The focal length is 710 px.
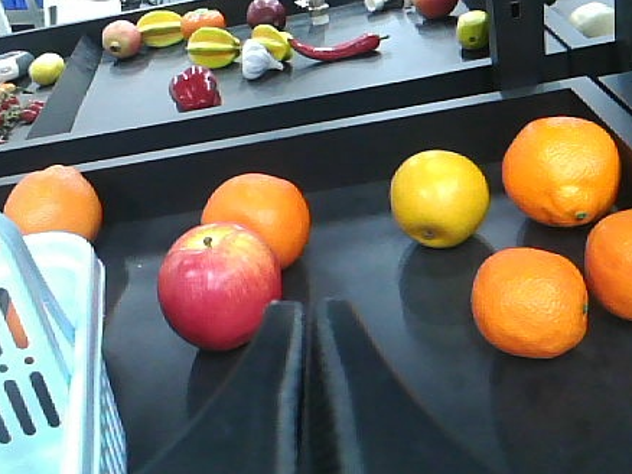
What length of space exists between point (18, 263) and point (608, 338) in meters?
0.389

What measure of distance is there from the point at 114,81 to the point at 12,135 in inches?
9.42

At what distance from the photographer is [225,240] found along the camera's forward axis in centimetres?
55.2

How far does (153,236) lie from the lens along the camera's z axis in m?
0.769

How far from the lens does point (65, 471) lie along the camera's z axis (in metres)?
0.300

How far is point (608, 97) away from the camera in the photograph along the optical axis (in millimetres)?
694

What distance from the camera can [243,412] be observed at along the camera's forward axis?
3.27 inches

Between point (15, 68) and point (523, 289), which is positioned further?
point (15, 68)

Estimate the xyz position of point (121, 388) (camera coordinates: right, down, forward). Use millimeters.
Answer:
(-148, 116, 560)

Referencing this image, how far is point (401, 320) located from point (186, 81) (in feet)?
1.953

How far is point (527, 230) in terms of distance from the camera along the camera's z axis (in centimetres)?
64.2

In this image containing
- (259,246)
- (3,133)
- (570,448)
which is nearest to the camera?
(570,448)

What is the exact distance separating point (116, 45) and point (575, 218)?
1.094 meters

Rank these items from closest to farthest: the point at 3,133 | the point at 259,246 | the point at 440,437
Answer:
the point at 440,437 < the point at 259,246 < the point at 3,133

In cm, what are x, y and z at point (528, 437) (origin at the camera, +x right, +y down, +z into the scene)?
(12.9, 12.0, 44.5)

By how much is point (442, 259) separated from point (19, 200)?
1.393ft

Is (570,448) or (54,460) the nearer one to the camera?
(570,448)

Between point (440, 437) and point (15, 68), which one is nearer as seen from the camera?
point (440, 437)

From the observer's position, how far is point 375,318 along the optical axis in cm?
57.4

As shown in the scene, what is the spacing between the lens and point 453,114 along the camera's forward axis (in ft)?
2.438

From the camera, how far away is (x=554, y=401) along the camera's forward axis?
1.529 ft

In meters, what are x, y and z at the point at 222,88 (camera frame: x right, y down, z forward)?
(-0.151, -0.243, 1.155)

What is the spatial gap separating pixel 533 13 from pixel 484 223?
235 millimetres
